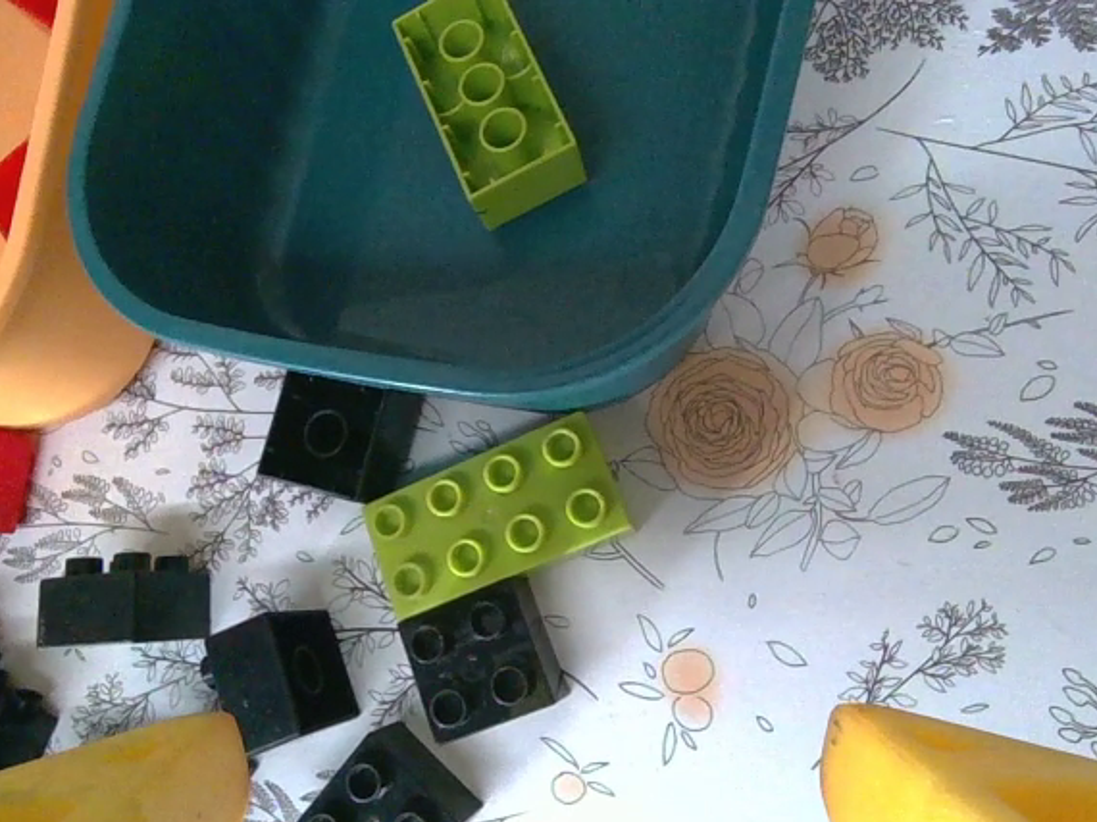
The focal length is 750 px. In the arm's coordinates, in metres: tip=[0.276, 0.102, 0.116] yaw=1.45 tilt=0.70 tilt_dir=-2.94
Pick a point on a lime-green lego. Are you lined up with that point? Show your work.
Lime-green lego: pixel (505, 129)
Going straight down, the gripper lands at: (635, 685)
Offset right in the picture ≈ -0.025 m
Offset up in the picture ≈ 0.147 m
Picture right, in the arm's axes = (cos(yaw), sin(yaw)) = (cos(1.45), sin(1.45)) = (0.121, 0.993)
Picture up, in the arm's axes = (-sin(yaw), cos(yaw)) = (-0.993, 0.121)
Move = offset right × picture right + offset up × picture up = -0.025 × (0.121, 0.993) + 0.147 × (-0.993, 0.121) = (-0.149, -0.007) m
Target = tip + move = (0.276, 0.102) + (-0.149, -0.007) = (0.127, 0.095) m
Length of the move = √((-0.149)² + (-0.007)²) = 0.149 m
Lined up (within 0.02 m)? 0.149 ≥ 0.02, so no
